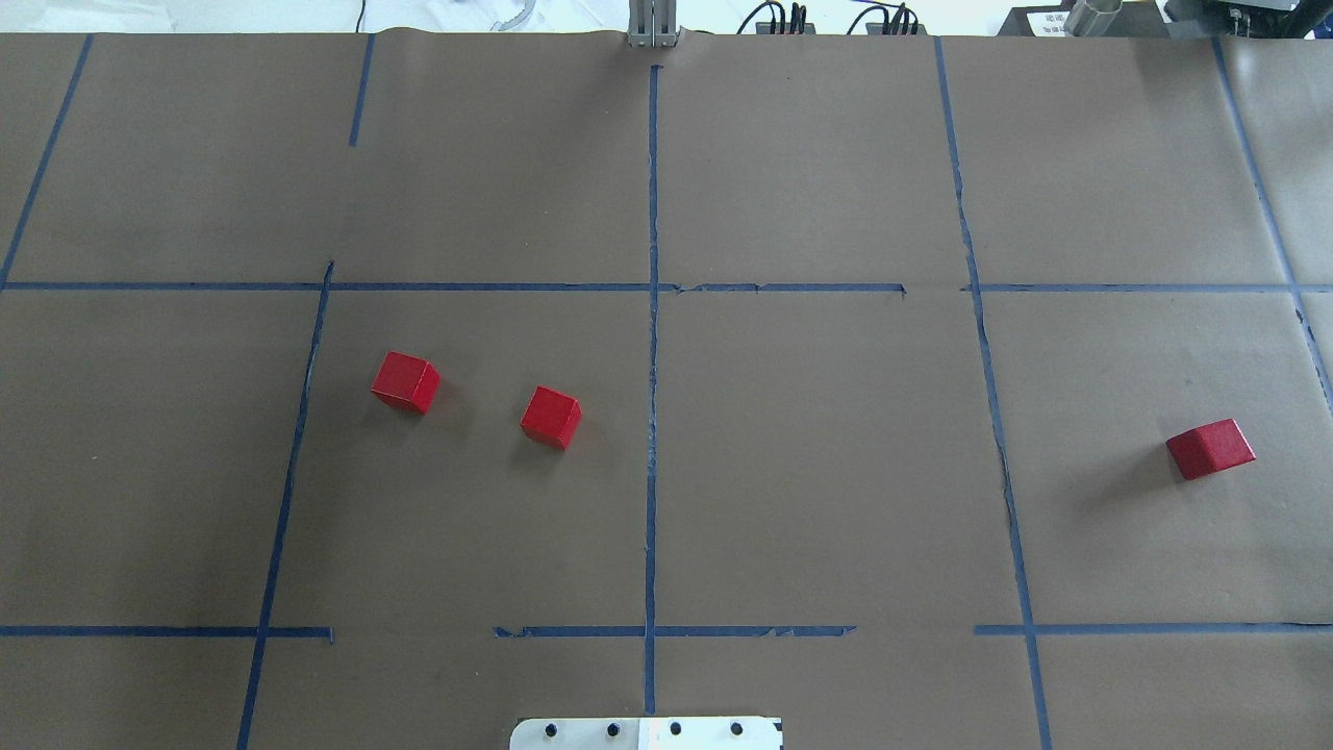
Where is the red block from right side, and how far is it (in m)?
(1206, 451), 0.783 m
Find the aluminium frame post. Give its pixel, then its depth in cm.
(652, 23), 98.9 cm
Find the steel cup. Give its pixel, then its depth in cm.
(1086, 18), 107.4 cm
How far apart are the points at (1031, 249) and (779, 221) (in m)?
0.321
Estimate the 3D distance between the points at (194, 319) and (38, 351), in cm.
17.7
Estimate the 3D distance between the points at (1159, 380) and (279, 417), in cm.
102.6
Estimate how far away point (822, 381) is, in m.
0.859
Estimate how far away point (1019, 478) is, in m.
0.819
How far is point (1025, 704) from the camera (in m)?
0.735
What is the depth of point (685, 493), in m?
0.812
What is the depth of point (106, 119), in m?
0.983
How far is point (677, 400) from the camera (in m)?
0.850
